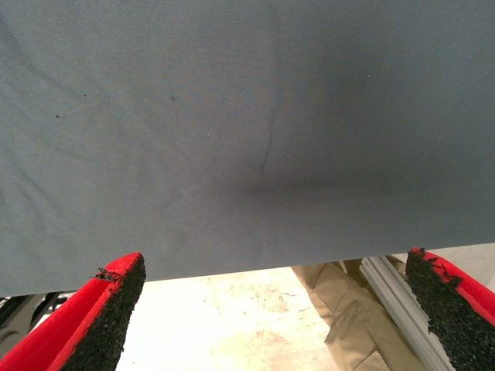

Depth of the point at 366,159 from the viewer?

197 mm

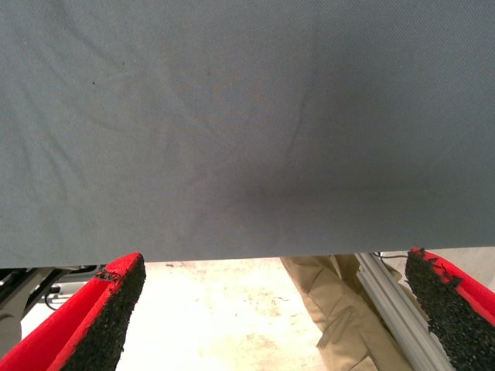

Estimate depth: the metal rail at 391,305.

697 mm

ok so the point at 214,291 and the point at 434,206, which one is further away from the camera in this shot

the point at 214,291

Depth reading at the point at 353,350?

793 mm

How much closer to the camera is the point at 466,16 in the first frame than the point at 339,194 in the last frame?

52 mm

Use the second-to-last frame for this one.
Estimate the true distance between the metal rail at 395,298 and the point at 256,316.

942 mm

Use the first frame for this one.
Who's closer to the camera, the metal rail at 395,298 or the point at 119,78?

the point at 119,78

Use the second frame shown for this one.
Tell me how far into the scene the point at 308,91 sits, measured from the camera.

175 mm

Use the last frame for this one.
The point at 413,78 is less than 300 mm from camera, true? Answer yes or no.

yes

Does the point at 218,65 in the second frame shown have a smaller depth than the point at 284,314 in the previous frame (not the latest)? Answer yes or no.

yes

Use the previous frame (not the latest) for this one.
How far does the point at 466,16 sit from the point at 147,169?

199 mm

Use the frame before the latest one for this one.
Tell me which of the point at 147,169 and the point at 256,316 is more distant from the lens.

the point at 256,316

